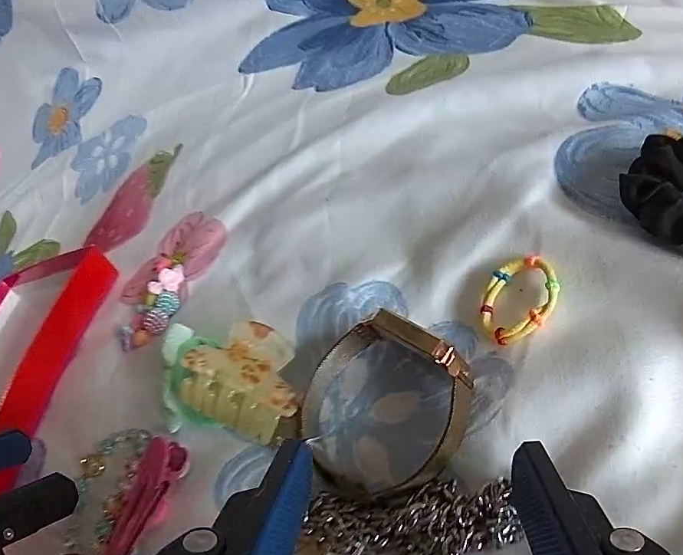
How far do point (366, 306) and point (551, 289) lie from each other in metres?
0.070

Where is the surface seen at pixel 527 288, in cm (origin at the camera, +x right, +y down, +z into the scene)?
(6.3, 0.3, 15.3)

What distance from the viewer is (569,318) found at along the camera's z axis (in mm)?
140

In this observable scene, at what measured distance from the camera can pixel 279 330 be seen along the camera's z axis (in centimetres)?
19.2

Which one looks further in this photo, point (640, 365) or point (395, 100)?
point (395, 100)

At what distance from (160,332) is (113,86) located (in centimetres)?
40.9

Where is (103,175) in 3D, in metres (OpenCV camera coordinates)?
(-0.250, -0.109, 0.441)

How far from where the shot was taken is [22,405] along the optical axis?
22.3 centimetres

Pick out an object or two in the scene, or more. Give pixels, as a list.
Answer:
- chain (408, 530)

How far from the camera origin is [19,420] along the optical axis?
219 mm

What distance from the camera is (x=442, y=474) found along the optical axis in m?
0.128

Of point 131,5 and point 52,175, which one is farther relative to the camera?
point 52,175

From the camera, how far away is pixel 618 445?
110 mm

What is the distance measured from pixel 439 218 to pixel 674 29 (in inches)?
9.94

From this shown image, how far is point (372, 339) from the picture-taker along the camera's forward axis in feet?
0.556

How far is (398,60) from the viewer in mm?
317

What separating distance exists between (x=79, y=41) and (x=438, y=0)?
1.396 feet

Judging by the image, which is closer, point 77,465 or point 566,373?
point 566,373
